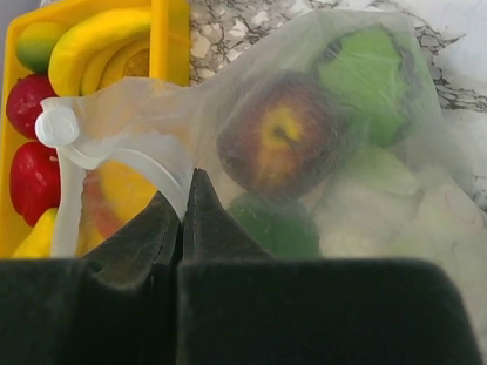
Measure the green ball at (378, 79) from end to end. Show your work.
True span ~ 7.4 cm
Edge pixels: (349, 34), (409, 126)
Span in the image = sqrt((409 - 349)**2 + (126 - 34)**2) = 110 px
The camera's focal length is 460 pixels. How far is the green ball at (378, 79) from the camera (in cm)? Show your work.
Depth = focal length * true span / span in the image = 460 * 7.4 / 110 = 30.9 cm
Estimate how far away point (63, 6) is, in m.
0.488
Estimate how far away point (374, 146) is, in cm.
29.8
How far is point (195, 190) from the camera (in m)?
0.120
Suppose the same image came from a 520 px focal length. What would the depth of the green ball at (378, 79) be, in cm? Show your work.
Depth = focal length * true span / span in the image = 520 * 7.4 / 110 = 35.0 cm
